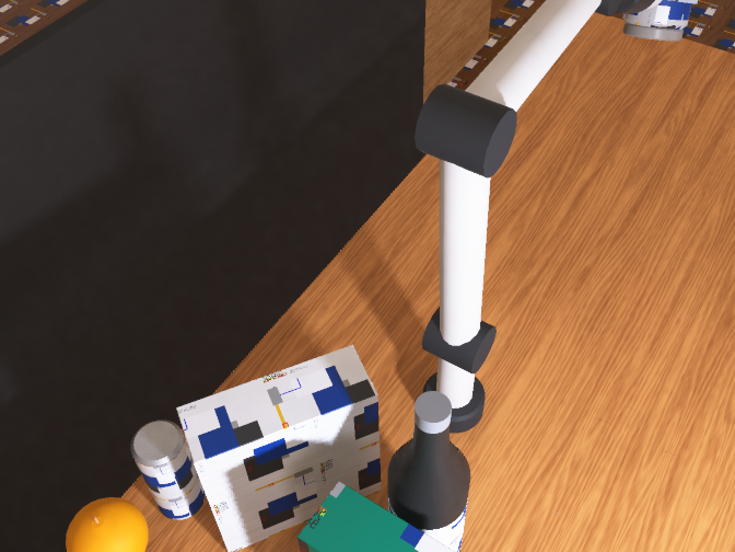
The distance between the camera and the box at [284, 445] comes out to 787 mm.
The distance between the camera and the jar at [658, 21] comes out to 1031 mm.
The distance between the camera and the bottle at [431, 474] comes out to 710 mm.
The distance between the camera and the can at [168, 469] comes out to 842 mm.
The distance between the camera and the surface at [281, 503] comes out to 867 mm.
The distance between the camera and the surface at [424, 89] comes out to 2833 mm.
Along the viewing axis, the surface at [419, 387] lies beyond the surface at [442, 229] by 293 mm.
